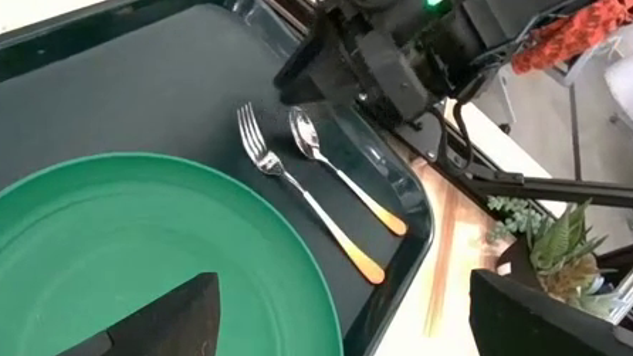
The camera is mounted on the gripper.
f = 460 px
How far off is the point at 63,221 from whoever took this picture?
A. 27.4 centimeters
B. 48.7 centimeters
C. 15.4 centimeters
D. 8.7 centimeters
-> A
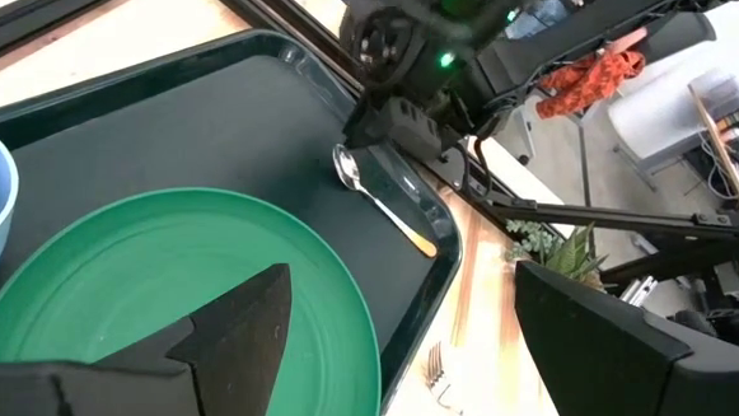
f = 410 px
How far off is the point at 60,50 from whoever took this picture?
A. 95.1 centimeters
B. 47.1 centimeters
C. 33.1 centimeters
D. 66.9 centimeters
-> C
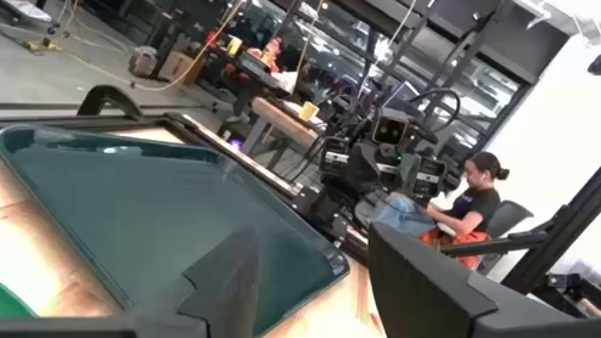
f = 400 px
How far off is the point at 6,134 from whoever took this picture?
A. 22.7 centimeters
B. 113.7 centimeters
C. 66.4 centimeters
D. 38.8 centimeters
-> D
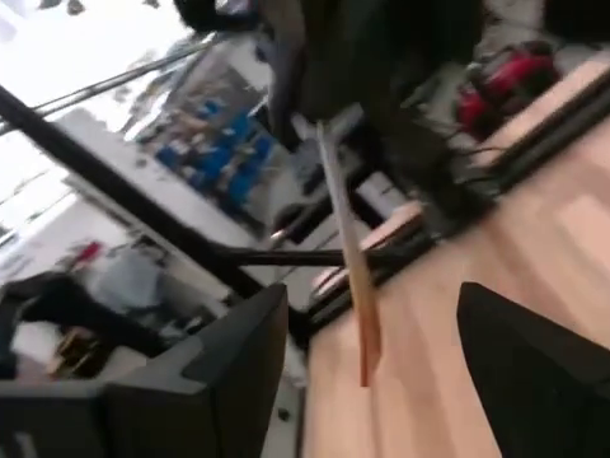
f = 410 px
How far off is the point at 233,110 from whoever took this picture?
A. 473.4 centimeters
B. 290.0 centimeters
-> A
